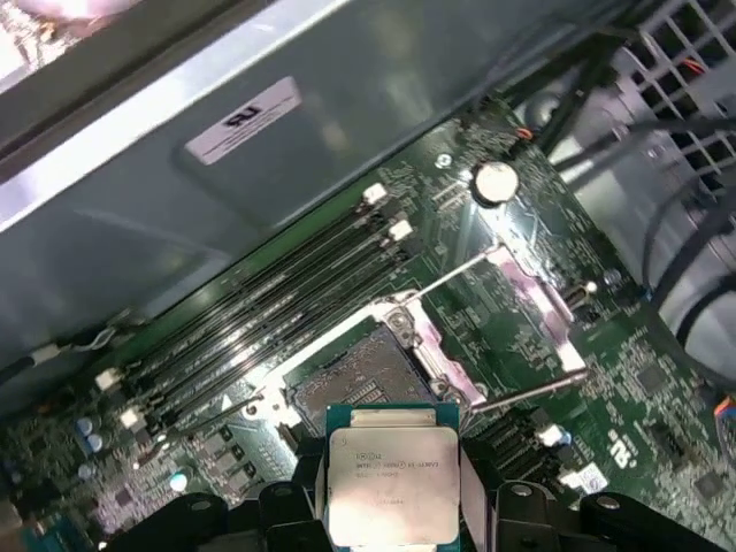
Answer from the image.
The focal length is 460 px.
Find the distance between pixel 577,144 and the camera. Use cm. Looks like 24.4 centimetres.
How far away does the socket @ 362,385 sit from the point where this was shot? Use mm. The socket @ 362,385 sits about 218 millimetres away.
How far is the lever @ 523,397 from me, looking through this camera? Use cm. 21.7 centimetres.
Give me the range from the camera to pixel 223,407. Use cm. It's roughly 22.1 centimetres from the lens.
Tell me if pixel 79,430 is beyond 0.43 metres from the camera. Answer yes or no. no
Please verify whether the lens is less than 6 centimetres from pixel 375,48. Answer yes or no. no
